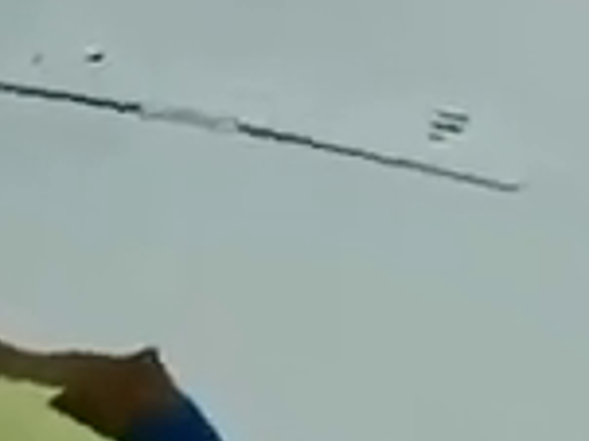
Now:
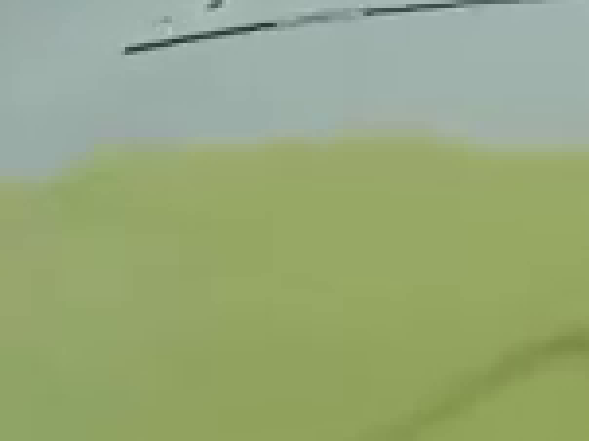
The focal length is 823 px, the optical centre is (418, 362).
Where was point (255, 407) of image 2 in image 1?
out of view
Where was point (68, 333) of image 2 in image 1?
out of view
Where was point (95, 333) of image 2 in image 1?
out of view
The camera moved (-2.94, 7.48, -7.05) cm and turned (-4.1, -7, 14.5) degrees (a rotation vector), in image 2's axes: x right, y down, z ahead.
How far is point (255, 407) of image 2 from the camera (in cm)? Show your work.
In image 1: out of view, so can't triangulate
Depth by eye ≈ 21.6 cm
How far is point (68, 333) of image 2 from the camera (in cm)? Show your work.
In image 1: out of view, so can't triangulate
Depth by eye ≈ 26.3 cm
